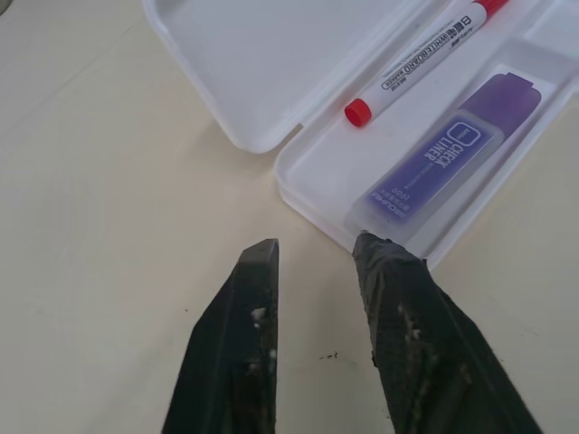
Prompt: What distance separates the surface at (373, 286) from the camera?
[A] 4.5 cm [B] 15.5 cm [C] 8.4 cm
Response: [C]

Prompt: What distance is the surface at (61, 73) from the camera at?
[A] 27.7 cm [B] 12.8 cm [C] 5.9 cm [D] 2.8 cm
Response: [A]

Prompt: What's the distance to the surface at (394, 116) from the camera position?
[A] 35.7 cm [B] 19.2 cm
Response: [B]

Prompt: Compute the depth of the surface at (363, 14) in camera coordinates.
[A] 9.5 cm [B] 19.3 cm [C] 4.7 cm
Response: [B]

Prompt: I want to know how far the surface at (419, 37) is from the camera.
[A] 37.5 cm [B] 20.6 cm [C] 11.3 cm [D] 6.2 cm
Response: [B]

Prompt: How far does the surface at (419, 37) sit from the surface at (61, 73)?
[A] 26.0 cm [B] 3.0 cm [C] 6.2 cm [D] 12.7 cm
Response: [A]

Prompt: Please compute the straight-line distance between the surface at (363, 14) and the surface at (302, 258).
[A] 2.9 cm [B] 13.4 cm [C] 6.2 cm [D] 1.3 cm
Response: [B]

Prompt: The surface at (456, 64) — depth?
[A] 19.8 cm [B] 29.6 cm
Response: [A]

